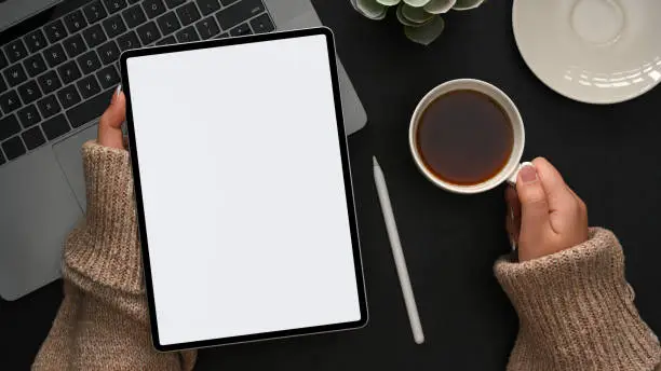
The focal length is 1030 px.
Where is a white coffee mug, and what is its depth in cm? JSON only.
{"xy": [507, 108], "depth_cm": 86.1}
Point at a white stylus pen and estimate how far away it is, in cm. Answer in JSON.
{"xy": [398, 255], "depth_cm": 88.7}
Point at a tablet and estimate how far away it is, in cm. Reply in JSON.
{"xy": [242, 190], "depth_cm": 82.9}
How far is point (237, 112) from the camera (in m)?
0.822
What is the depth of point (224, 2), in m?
0.860
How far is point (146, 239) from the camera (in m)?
0.825
